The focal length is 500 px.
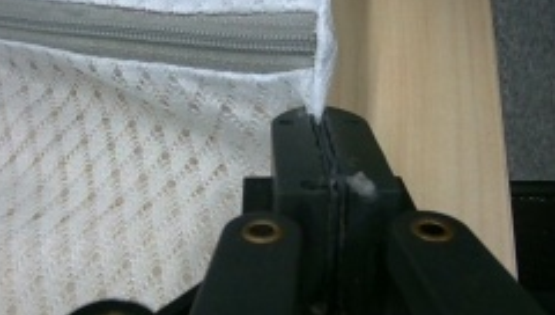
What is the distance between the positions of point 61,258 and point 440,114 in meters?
0.102

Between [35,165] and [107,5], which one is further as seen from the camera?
[107,5]

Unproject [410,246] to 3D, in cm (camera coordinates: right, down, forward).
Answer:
(1.7, 1.2, 6.7)

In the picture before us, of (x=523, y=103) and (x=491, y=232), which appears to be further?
(x=523, y=103)

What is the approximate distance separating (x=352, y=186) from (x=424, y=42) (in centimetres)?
8.4

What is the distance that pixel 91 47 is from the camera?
0.134m

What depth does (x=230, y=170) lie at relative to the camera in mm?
111

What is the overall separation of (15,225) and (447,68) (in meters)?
0.122

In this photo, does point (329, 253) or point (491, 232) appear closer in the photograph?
point (329, 253)

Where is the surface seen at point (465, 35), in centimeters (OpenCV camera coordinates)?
(5.6, -3.6, 14.7)

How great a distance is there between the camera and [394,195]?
0.255 ft

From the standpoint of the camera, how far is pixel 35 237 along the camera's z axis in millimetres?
123

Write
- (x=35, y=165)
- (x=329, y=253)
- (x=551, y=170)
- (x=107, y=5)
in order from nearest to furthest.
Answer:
1. (x=329, y=253)
2. (x=35, y=165)
3. (x=107, y=5)
4. (x=551, y=170)

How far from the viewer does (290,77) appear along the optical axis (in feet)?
0.393

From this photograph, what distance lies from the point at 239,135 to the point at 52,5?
0.078m

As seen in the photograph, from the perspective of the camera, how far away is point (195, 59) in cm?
12.9

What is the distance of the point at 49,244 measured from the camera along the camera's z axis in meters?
0.122

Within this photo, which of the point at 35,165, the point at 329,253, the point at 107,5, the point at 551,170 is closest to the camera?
the point at 329,253

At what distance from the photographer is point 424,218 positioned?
73 millimetres

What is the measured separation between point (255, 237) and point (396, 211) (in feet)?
0.073

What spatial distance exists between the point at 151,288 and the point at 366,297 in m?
0.041

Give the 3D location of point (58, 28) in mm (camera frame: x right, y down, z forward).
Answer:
(-63, -37, 141)

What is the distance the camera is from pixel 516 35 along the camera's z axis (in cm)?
93.8
